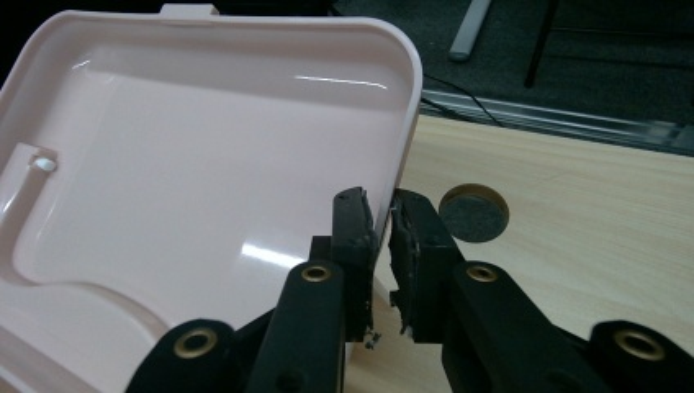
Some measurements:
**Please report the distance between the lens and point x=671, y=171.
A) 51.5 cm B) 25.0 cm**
B) 25.0 cm

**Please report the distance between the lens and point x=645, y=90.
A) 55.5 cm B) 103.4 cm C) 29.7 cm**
B) 103.4 cm

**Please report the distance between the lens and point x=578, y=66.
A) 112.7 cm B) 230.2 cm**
A) 112.7 cm

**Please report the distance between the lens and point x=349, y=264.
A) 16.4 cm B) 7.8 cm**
B) 7.8 cm

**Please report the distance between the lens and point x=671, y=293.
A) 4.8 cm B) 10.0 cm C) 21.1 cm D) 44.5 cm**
C) 21.1 cm

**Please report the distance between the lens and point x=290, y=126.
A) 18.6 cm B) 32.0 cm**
A) 18.6 cm

